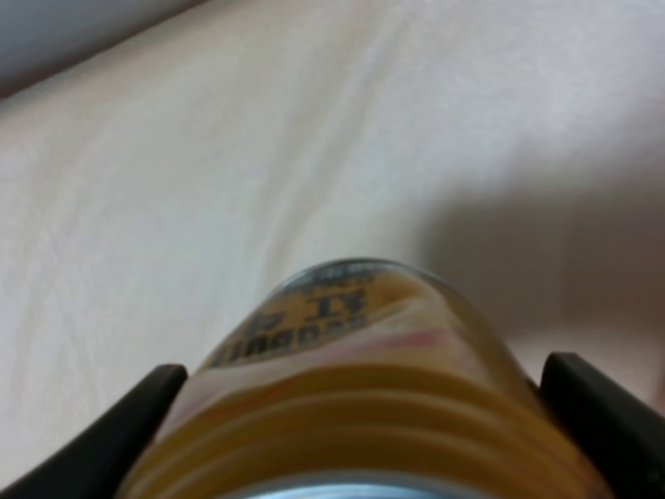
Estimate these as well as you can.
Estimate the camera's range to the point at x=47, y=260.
I'd say 24.5 centimetres.
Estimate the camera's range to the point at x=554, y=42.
I'd say 20.1 centimetres.
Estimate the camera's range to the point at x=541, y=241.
I'd say 20.9 centimetres.
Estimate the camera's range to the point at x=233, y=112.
I'd say 22.4 centimetres.
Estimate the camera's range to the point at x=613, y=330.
I'd say 20.7 centimetres.
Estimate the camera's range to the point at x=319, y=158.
I'd say 22.1 centimetres.
